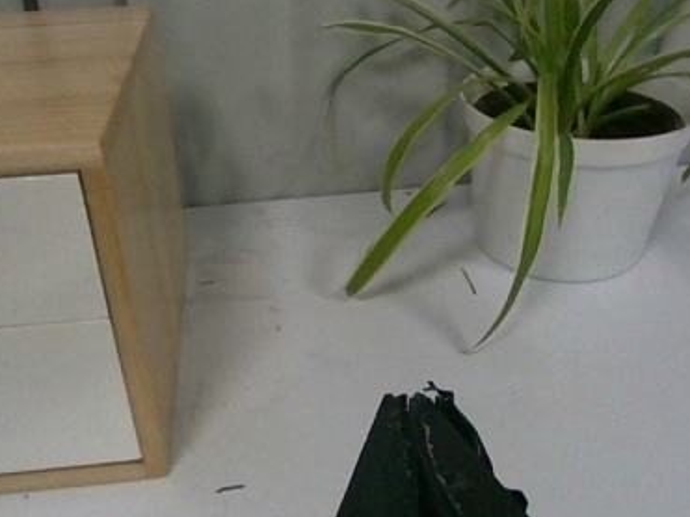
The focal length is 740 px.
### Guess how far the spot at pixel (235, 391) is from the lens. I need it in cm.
I'd say 49.4 centimeters.

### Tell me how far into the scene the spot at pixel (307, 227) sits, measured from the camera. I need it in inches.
About 26.7 inches.

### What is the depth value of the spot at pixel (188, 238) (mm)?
665 millimeters from the camera.

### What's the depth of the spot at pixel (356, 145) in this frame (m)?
It's about 0.697 meters away.

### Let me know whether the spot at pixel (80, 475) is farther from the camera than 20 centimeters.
yes

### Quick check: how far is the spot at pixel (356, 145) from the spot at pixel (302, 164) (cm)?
Somewhere around 5.4 centimeters.

